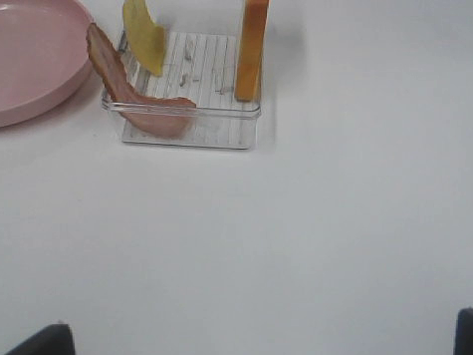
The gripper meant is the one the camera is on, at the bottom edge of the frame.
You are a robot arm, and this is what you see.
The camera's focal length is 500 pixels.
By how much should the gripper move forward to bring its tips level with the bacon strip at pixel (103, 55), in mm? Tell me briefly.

Roughly 330 mm.

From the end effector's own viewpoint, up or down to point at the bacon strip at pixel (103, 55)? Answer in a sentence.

Go up to aim at the bacon strip at pixel (103, 55).

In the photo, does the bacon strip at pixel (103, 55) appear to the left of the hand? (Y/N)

Y

